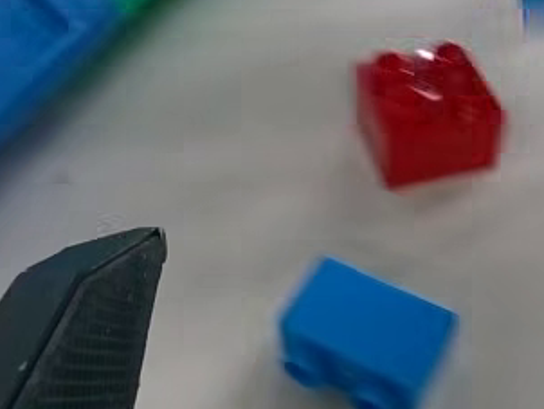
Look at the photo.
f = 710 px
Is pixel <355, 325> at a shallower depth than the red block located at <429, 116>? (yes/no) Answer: yes
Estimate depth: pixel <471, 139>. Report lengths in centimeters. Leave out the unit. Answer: 17.8
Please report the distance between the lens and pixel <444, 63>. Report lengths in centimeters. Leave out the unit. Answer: 18.7
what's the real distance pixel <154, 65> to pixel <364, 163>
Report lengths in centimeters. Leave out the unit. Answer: 8.0
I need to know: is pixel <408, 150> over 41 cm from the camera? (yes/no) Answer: no
